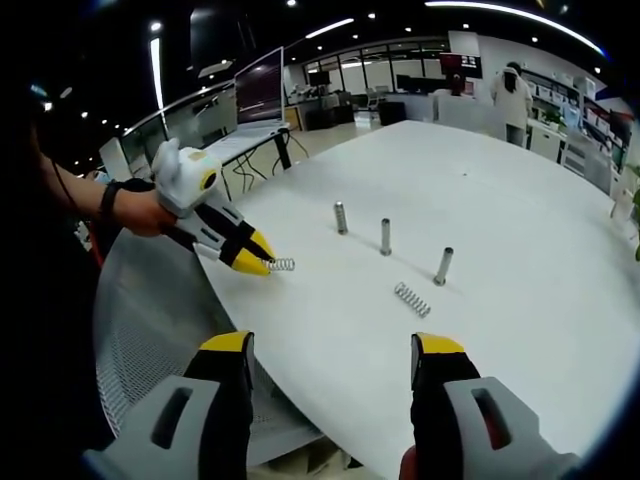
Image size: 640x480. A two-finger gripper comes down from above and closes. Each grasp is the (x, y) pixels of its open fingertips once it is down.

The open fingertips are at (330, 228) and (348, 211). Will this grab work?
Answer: Yes

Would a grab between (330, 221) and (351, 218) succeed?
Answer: Yes

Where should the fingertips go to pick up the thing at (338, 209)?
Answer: [[327, 226], [353, 213]]

